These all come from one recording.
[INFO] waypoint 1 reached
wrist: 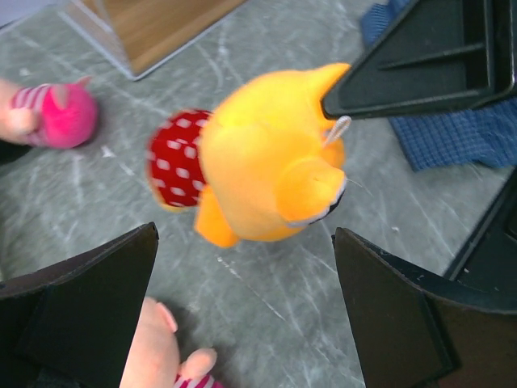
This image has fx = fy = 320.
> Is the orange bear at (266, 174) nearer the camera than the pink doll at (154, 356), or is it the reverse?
orange bear
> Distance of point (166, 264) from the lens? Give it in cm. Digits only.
36.7
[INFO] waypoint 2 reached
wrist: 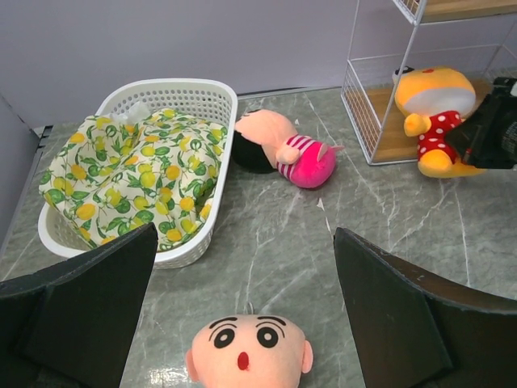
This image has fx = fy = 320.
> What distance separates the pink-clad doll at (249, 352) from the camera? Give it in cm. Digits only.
30.0
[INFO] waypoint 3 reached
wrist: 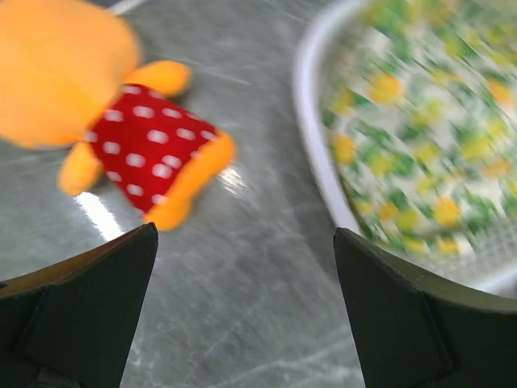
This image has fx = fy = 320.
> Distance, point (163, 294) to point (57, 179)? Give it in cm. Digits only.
13.5
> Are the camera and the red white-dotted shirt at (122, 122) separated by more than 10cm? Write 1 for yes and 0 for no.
1
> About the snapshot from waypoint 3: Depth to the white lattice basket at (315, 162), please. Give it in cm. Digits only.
21.6
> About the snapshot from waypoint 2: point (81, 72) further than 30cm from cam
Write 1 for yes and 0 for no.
1
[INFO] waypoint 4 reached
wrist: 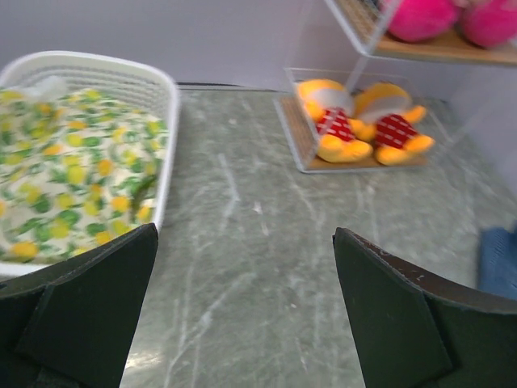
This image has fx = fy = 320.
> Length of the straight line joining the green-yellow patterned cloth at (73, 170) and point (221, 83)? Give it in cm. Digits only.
38.4
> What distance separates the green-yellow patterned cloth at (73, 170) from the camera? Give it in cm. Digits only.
37.6
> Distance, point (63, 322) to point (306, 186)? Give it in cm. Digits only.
51.0
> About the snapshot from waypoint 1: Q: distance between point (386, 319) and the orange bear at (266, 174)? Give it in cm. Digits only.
9.9
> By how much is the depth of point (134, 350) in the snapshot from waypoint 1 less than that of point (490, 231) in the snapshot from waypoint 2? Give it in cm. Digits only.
20.4
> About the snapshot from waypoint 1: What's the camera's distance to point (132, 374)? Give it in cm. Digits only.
24.8
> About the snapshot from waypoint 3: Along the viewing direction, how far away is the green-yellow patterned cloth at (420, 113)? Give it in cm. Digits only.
22.6
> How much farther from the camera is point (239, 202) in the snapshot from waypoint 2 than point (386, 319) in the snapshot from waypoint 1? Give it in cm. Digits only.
42.8
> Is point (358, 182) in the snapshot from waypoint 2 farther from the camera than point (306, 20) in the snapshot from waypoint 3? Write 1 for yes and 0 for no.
1
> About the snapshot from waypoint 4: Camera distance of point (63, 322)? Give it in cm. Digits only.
7.9
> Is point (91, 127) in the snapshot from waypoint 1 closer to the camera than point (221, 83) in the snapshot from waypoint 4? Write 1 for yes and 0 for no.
1
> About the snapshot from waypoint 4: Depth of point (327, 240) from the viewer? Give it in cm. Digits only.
51.5
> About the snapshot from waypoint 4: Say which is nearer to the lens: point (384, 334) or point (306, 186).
point (384, 334)
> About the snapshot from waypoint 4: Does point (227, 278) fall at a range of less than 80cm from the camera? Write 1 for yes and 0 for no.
1
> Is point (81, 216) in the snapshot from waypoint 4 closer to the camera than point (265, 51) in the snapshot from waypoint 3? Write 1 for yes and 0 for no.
0
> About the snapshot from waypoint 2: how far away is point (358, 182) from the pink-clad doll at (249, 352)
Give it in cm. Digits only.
33.4
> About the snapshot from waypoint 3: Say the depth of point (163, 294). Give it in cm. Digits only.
28.3
